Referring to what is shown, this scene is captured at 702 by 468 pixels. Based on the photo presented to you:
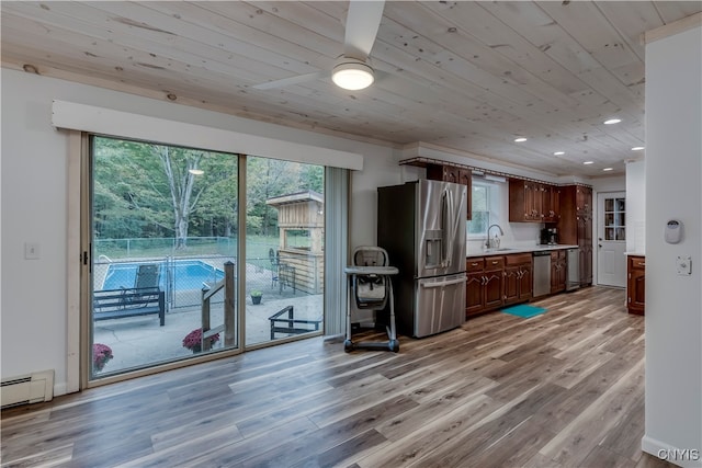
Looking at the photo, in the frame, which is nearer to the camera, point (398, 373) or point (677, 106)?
point (677, 106)

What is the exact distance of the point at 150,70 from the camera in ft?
8.34

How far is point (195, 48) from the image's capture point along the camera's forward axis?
7.27ft

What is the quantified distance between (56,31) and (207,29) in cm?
92

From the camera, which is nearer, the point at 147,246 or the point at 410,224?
the point at 147,246

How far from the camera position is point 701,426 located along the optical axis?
1774 millimetres

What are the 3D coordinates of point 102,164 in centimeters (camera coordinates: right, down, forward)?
(-207, -58, 284)

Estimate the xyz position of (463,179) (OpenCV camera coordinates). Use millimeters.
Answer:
(1681, -820, 5102)

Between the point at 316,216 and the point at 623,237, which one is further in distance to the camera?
the point at 623,237

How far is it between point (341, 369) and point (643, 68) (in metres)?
3.29

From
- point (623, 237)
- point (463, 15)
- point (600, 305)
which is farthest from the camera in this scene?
point (623, 237)

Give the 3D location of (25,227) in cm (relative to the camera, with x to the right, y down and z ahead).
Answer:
(-237, -5, 249)

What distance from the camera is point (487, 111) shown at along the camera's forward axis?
3.34 meters

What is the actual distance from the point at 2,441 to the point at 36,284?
102 cm

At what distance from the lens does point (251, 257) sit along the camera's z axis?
3566 millimetres

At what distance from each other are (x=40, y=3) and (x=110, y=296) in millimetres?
2113

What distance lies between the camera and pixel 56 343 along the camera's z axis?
102 inches

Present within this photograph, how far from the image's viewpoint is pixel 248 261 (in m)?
3.54

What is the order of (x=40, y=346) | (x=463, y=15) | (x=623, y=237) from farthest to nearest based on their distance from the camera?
(x=623, y=237) > (x=40, y=346) > (x=463, y=15)

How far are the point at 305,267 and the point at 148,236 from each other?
1.63 metres

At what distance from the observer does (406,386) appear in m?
2.78

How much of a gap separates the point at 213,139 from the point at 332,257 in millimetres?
1794

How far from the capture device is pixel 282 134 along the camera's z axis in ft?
12.1
